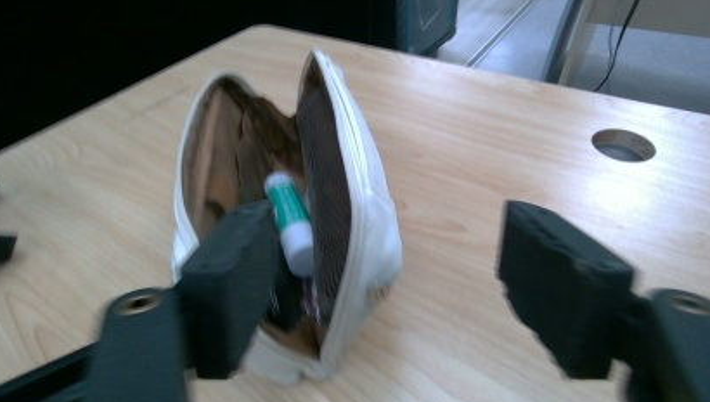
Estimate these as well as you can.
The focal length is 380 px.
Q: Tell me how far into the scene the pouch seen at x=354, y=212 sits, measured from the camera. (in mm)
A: 158 mm
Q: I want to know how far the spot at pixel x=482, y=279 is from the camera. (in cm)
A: 25.0 cm
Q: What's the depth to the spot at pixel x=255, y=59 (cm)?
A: 52.6 cm
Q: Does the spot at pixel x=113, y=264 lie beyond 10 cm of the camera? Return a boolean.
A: true
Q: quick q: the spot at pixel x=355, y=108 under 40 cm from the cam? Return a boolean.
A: true
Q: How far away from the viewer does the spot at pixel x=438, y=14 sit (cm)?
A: 172.0 cm
